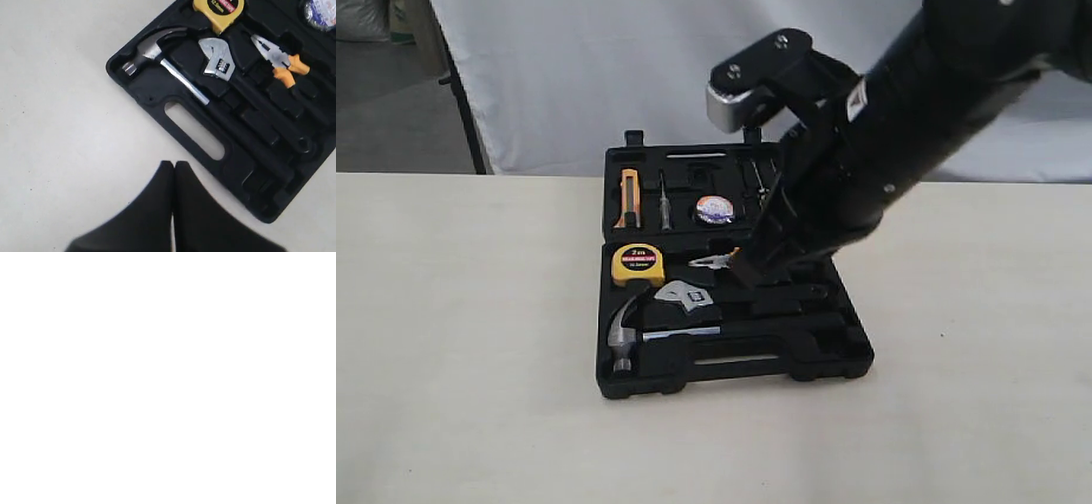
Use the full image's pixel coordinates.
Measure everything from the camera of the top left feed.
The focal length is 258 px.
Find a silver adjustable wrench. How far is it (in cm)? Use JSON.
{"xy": [217, 57], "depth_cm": 33.5}
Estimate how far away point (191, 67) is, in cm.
33.3
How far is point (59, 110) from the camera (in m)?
0.332
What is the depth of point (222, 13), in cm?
33.9
